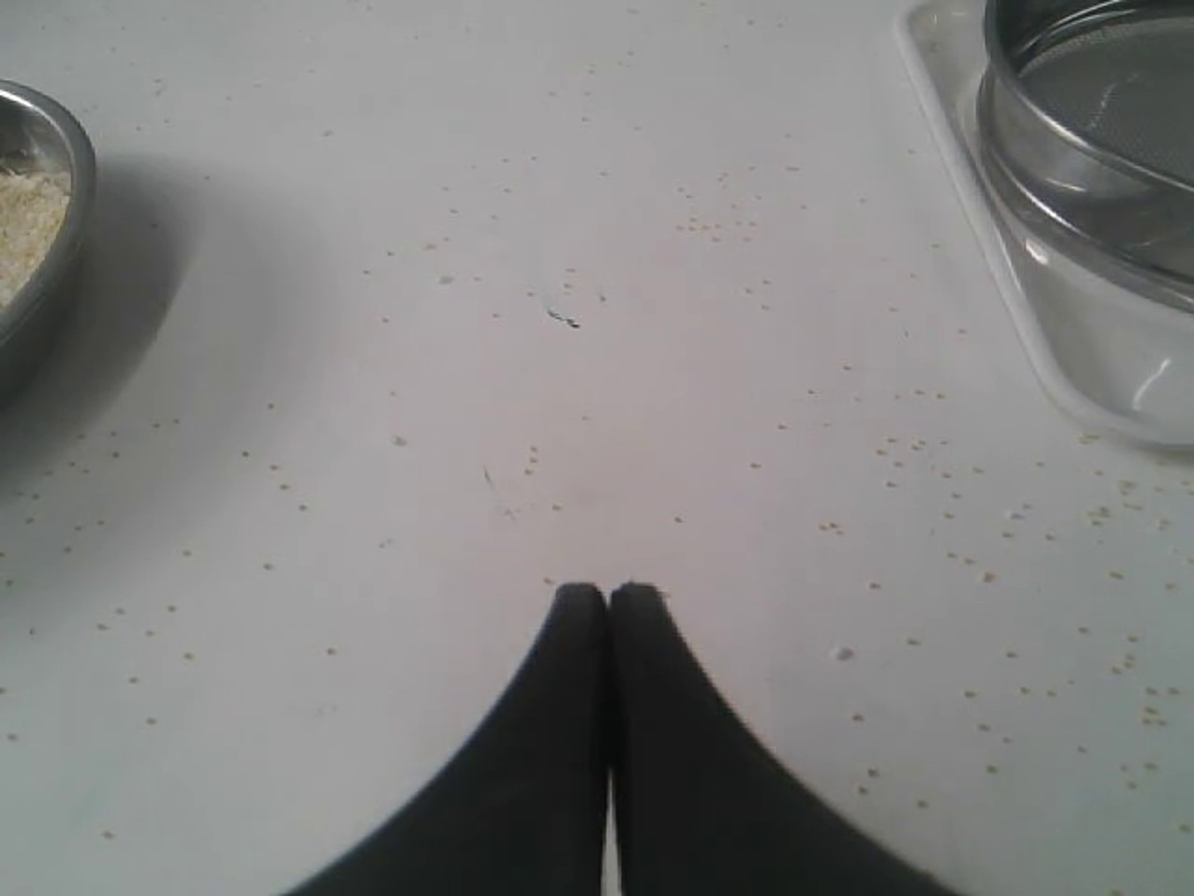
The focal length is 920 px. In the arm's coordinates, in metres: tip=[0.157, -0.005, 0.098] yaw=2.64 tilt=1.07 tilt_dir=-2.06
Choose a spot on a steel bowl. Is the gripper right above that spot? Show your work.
Steel bowl: pixel (43, 139)
Where the gripper would land: (613, 886)
Offset right in the picture ≈ -0.220 m
Offset up in the picture ≈ 0.264 m
Picture right, in the arm's axes = (cos(yaw), sin(yaw)) = (cos(2.64), sin(2.64)) = (-0.877, 0.481)
Picture up, in the arm's axes = (-sin(yaw), cos(yaw)) = (-0.481, -0.877)
Move = offset right · picture right + offset up · picture up = -0.220 · (-0.877, 0.481) + 0.264 · (-0.481, -0.877) = (0.066, -0.337) m
Goal = tip + move = (0.157, -0.005) + (0.066, -0.337) = (0.223, -0.342) m
Distance to move = √(0.066² + (-0.337)²) = 0.343 m
Lined up (within 0.02 m)? 0.343 ≥ 0.02, so no
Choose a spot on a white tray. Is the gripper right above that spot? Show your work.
White tray: pixel (1109, 350)
Where the gripper would land: (613, 886)
Offset right in the picture ≈ 0.162 m
Offset up in the picture ≈ 0.155 m
Picture right, in the arm's axes = (cos(yaw), sin(yaw)) = (cos(2.64), sin(2.64)) = (-0.877, 0.481)
Picture up, in the arm's axes = (-sin(yaw), cos(yaw)) = (-0.481, -0.877)
Move = offset right · picture right + offset up · picture up = 0.162 · (-0.877, 0.481) + 0.155 · (-0.481, -0.877) = (-0.217, -0.058) m
Goal = tip + move = (0.157, -0.005) + (-0.217, -0.058) = (-0.060, -0.063) m
Distance to move = √((-0.217)² + (-0.058)²) = 0.225 m
Lined up (within 0.02 m)? 0.225 ≥ 0.02, so no
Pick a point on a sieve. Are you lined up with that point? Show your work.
Sieve: pixel (1088, 83)
Where the gripper would land: (613, 886)
Offset right in the picture ≈ 0.203 m
Offset up in the picture ≈ 0.300 m
Picture right, in the arm's axes = (cos(yaw), sin(yaw)) = (cos(2.64), sin(2.64)) = (-0.877, 0.481)
Picture up, in the arm's axes = (-sin(yaw), cos(yaw)) = (-0.481, -0.877)
Move = offset right · picture right + offset up · picture up = 0.203 · (-0.877, 0.481) + 0.300 · (-0.481, -0.877) = (-0.322, -0.165) m
Goal = tip + move = (0.157, -0.005) + (-0.322, -0.165) = (-0.165, -0.170) m
Distance to move = √((-0.322)² + (-0.165)²) = 0.362 m
Lined up (within 0.02 m)? 0.362 ≥ 0.02, so no
